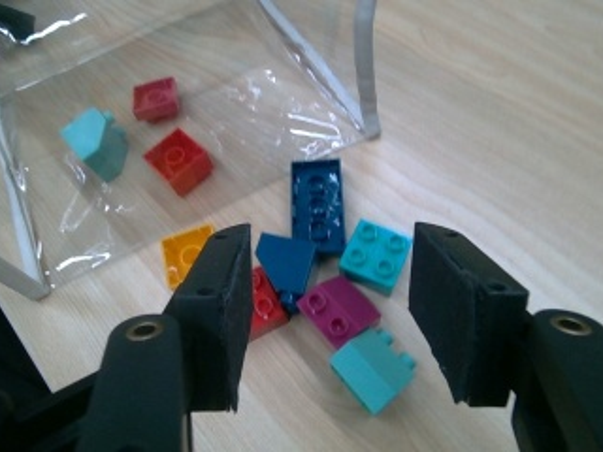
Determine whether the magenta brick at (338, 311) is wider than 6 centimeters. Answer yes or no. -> No.
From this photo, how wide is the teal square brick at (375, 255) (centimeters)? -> Close to 3.1 centimeters.
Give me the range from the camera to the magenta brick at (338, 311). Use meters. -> I'd say 0.201 meters.
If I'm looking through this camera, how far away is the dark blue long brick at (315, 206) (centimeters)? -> It's about 25.1 centimeters away.
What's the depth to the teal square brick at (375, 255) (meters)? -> Its depth is about 0.222 meters.
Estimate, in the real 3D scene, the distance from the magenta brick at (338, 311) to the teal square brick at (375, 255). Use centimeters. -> About 4.1 centimeters apart.
